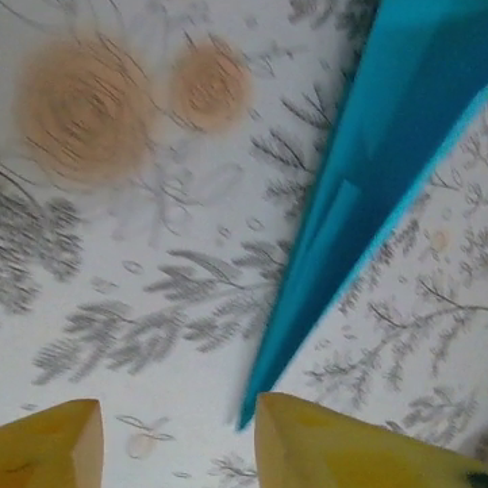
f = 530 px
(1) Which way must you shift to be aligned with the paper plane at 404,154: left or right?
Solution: right
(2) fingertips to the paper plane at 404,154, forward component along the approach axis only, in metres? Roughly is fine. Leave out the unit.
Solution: 0.13
